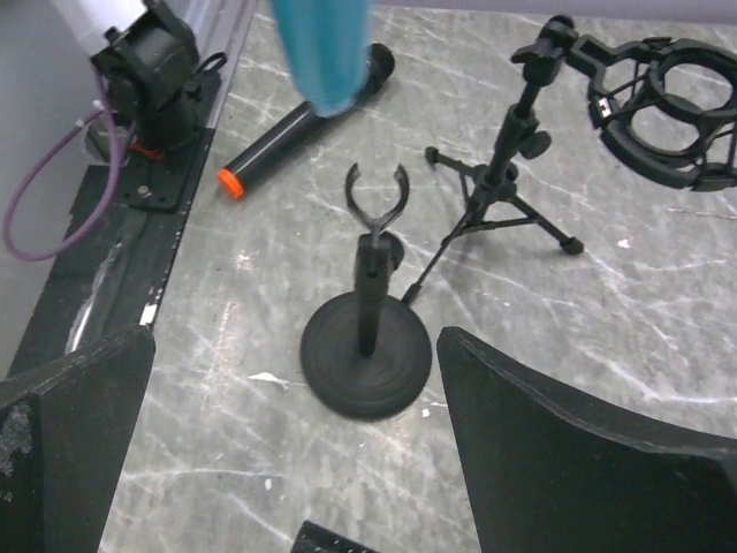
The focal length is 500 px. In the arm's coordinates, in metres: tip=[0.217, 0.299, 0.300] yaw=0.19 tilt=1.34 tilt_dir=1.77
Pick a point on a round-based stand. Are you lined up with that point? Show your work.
Round-based stand: pixel (367, 386)
Going straight down, the gripper lands at: (324, 458)
Error right in the picture ≈ 0.037 m
Error up in the picture ≈ 0.055 m
Picture right, in the arm's axes = (cos(yaw), sin(yaw)) = (cos(0.19), sin(0.19)) = (0.982, 0.189)
Picture up, in the arm's axes = (-sin(yaw), cos(yaw)) = (-0.189, 0.982)
Move = error right · picture right + error up · picture up = 0.037 · (0.982, 0.189) + 0.055 · (-0.189, 0.982) = (0.026, 0.061) m
New position = tip + move = (0.217, 0.299) + (0.026, 0.061) = (0.243, 0.360) m
Distance to move = √(0.026² + 0.061²) = 0.066 m
Lined up (within 0.02 m)? 0.066 ≥ 0.02, so no
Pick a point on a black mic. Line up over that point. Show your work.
Black mic: pixel (242, 173)
Going straight down, the gripper lands at: (324, 458)
Error right in the picture ≈ -0.080 m
Error up in the picture ≈ 0.272 m
Picture right, in the arm's axes = (cos(yaw), sin(yaw)) = (cos(0.19), sin(0.19)) = (0.982, 0.189)
Picture up, in the arm's axes = (-sin(yaw), cos(yaw)) = (-0.189, 0.982)
Move = error right · picture right + error up · picture up = -0.080 · (0.982, 0.189) + 0.272 · (-0.189, 0.982) = (-0.130, 0.252) m
New position = tip + move = (0.217, 0.299) + (-0.130, 0.252) = (0.087, 0.551) m
Distance to move = √((-0.130)² + 0.252²) = 0.284 m
Lined up before moving (within 0.02 m)? 0.284 ≥ 0.02, so no
